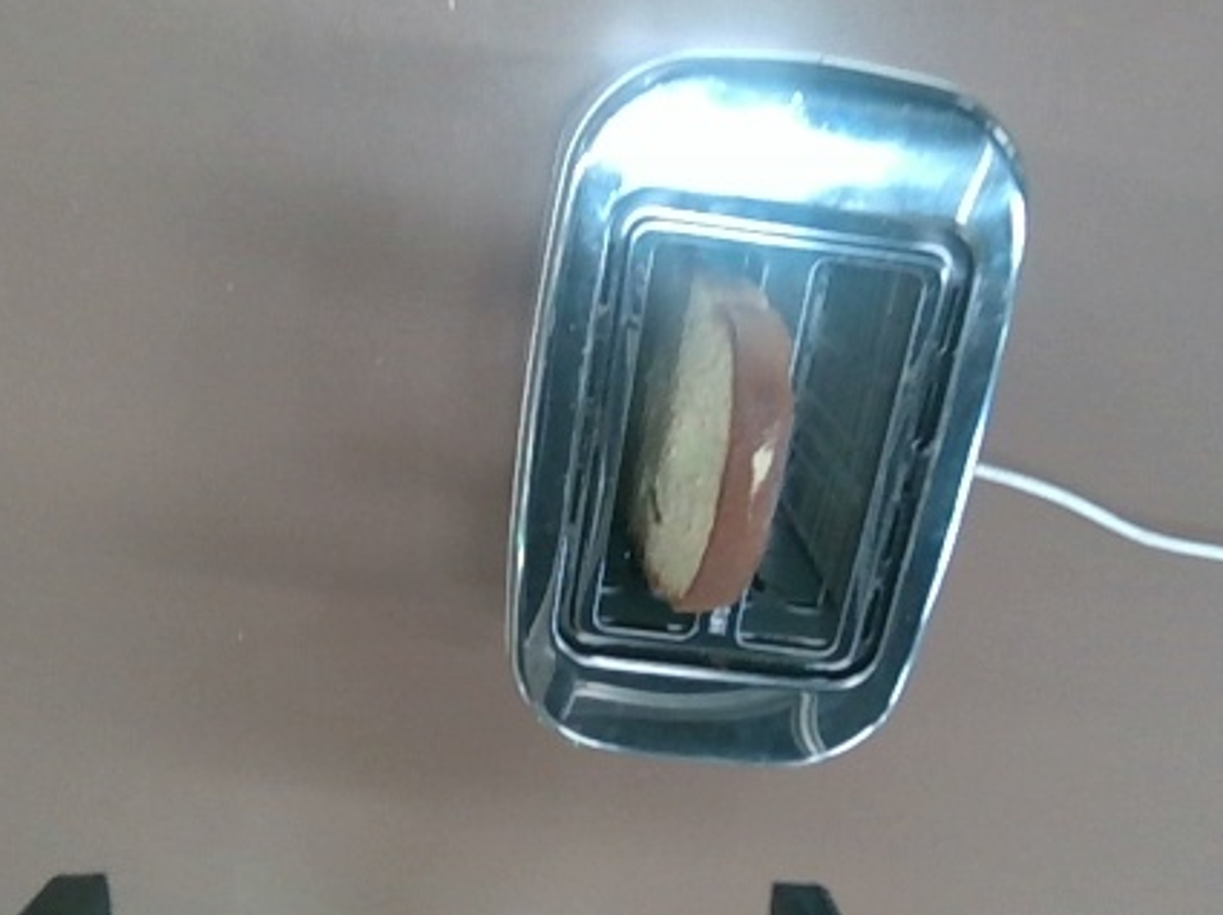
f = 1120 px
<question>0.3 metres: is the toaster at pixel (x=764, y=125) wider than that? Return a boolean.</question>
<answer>false</answer>
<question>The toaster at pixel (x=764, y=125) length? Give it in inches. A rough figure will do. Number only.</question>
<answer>10</answer>
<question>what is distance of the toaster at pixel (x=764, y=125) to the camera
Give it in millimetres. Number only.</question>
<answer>339</answer>
